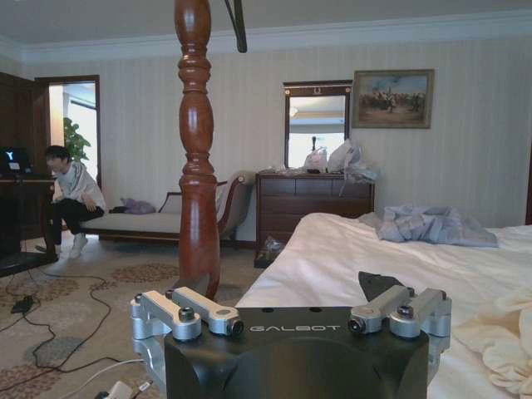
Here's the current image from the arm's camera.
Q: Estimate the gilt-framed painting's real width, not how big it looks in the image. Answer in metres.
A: Roughly 0.79 m.
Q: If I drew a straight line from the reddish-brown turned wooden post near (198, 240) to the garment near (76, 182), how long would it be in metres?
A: Roughly 3.14 m.
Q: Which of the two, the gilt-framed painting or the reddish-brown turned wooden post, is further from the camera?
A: The gilt-framed painting.
